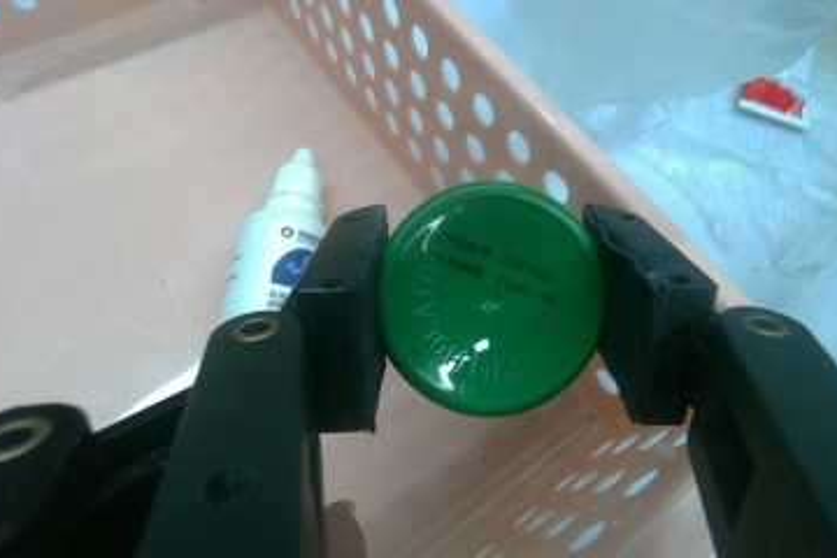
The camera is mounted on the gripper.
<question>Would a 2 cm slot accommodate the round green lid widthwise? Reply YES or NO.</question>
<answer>NO.</answer>
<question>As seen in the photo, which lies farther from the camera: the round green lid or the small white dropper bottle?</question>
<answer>Probably the small white dropper bottle.</answer>
